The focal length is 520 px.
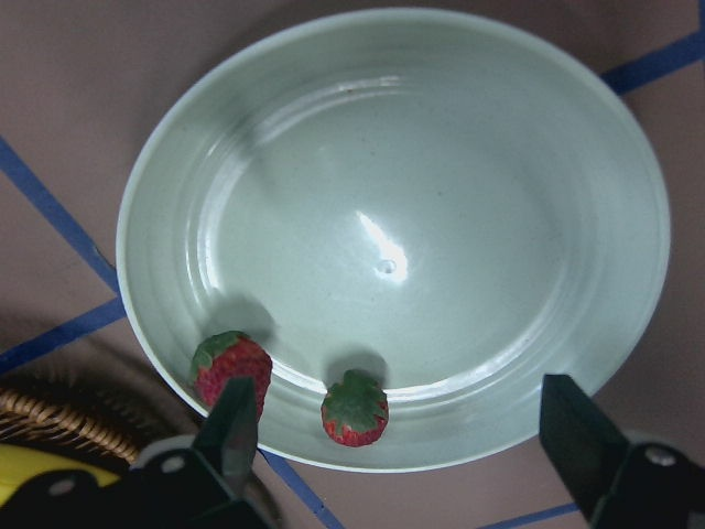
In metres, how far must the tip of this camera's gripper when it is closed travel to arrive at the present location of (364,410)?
0.063

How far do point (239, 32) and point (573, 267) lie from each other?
0.482 ft

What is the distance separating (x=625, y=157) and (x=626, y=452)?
99 mm

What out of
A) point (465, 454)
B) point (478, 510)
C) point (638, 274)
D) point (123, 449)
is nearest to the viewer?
point (638, 274)

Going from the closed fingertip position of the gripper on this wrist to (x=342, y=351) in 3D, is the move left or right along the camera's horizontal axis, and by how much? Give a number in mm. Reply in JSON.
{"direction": "left", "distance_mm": 20}

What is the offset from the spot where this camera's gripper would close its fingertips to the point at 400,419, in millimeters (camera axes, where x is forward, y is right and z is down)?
(85, 7, 36)

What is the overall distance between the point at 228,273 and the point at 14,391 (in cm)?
9.9

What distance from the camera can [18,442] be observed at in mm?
253

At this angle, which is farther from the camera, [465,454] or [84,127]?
[465,454]

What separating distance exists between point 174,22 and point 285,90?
41mm

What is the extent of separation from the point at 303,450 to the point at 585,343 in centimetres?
13.4

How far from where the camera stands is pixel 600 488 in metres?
0.108

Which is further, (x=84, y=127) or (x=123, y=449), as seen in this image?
(x=123, y=449)

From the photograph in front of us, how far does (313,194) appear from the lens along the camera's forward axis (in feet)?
0.613

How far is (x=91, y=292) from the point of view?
0.218 m

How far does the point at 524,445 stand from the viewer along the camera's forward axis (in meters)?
0.273

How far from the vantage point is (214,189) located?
7.10 inches

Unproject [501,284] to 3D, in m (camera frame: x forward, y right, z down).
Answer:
(0.210, 0.057, 0.009)

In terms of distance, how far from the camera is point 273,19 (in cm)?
16.0

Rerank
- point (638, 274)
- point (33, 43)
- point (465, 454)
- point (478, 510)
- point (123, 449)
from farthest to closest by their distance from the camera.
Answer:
point (478, 510)
point (465, 454)
point (123, 449)
point (638, 274)
point (33, 43)

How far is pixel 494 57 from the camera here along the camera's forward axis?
151mm

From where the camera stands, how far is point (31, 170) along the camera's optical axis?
7.40 inches

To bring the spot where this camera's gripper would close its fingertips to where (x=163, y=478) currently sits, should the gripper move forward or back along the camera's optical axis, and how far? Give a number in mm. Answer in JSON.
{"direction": "back", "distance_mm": 64}

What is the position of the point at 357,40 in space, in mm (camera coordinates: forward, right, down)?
(147, -1, -64)

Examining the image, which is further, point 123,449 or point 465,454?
point 465,454

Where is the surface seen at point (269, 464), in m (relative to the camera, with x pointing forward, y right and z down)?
(0.279, -0.050, 0.110)

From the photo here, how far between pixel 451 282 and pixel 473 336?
3.1 centimetres
